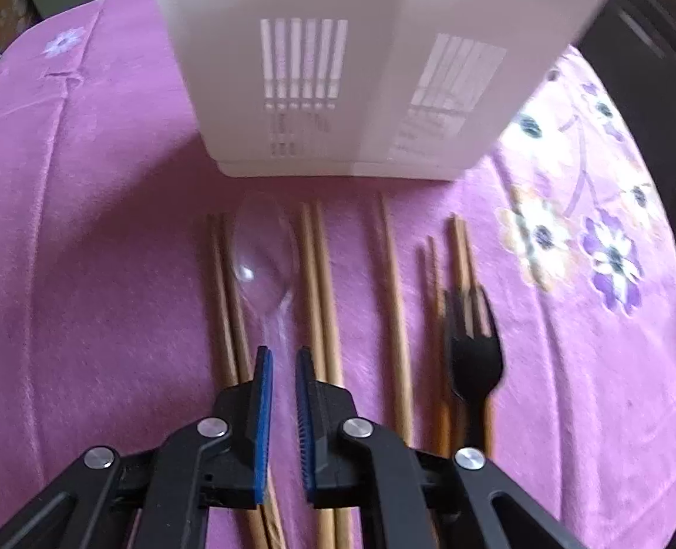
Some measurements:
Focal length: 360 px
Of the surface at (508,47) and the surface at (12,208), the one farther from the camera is the surface at (12,208).
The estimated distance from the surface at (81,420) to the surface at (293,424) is 10 cm.
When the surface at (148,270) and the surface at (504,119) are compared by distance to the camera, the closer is the surface at (504,119).
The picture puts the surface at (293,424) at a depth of 14 cm.
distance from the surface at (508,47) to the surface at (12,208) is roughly 26 cm
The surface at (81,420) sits 13 cm from the camera.
